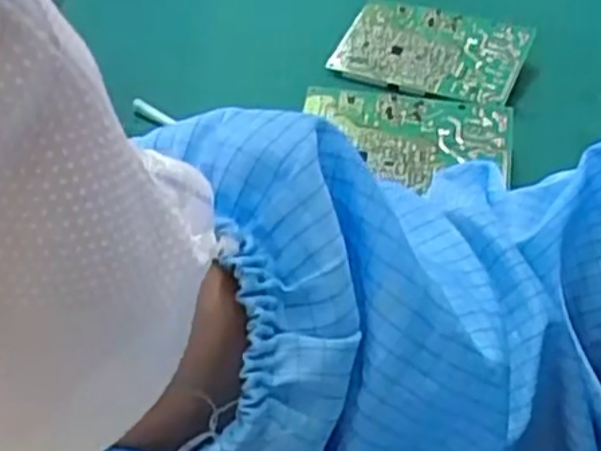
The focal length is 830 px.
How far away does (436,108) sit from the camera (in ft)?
1.884

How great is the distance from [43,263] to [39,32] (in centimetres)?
3.7

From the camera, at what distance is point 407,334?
0.191 m

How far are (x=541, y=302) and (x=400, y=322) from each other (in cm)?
8.6

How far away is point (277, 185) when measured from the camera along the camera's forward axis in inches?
7.20

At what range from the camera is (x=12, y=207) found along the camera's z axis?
0.410ft

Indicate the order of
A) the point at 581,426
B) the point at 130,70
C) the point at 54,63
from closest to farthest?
the point at 54,63 → the point at 581,426 → the point at 130,70

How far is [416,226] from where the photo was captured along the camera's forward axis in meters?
0.247

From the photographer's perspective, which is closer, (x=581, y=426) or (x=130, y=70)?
(x=581, y=426)

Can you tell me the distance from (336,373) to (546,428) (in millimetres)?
128

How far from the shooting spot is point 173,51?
3.104 feet

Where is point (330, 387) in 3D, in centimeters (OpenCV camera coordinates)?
(0.6, 3.4, 17.9)

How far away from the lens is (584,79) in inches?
28.44

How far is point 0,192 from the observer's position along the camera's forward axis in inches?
4.84

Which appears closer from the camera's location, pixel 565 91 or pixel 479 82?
pixel 479 82

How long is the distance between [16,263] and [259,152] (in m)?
0.069

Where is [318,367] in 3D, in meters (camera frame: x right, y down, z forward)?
(0.004, 0.030, 0.176)

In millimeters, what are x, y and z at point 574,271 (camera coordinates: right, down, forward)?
(91, 15, 285)

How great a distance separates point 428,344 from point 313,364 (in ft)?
0.105

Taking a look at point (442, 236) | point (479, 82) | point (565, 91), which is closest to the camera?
point (442, 236)

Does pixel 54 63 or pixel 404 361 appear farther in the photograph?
pixel 404 361

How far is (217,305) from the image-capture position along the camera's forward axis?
175 mm

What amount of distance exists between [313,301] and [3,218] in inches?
2.91
